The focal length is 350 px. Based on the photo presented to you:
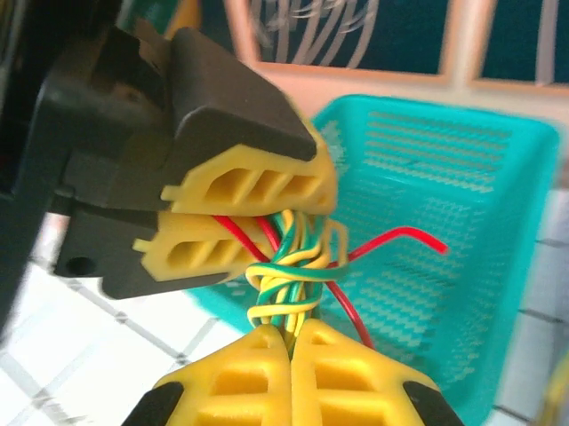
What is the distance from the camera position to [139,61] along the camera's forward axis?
6.8 cm

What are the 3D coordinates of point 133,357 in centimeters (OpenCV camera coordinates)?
(-15.3, 14.3, 35.5)

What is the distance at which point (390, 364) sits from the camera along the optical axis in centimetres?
6.9

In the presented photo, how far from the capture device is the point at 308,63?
56.0 cm

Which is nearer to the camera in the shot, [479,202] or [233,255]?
[233,255]

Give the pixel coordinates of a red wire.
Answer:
(412,232)

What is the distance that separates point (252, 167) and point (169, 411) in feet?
0.159

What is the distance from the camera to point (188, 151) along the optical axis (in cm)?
6.4

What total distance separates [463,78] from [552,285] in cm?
27.0

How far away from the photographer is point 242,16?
57.3cm

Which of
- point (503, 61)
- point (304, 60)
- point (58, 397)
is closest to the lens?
point (58, 397)

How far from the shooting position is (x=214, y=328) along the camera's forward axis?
0.366m

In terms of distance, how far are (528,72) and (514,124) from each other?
0.279 feet

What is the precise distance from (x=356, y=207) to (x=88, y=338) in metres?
0.352

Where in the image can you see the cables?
(289,275)

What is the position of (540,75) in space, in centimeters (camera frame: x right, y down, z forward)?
(29.7, -16.4, 40.4)

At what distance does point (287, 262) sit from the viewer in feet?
0.297

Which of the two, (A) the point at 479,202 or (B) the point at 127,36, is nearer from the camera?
(B) the point at 127,36

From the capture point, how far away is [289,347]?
79 millimetres
